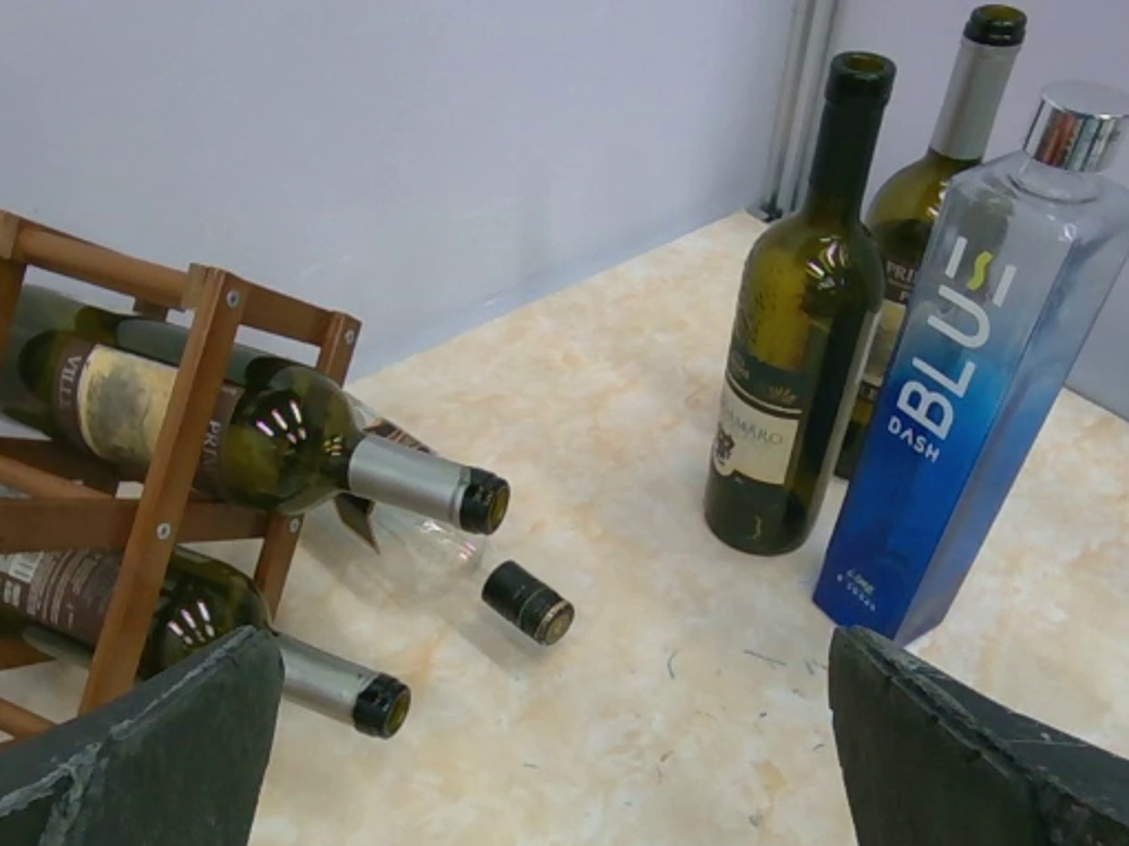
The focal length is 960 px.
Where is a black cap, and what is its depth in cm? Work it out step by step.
Location: (518, 595)
Opposite edges: (490, 574), (565, 632)
Size in pixels = √((565 - 490)² + (632 - 574)²) = 95 px
Actual size ≈ 5.4 cm
Distance = focal length × actual size / size in pixels = 960 × 5.4 / 95 = 54.6 cm
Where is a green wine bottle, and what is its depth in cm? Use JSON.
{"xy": [89, 358], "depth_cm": 45.3}
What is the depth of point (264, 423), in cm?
44.0
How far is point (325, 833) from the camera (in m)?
0.482
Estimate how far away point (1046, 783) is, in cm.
8.6
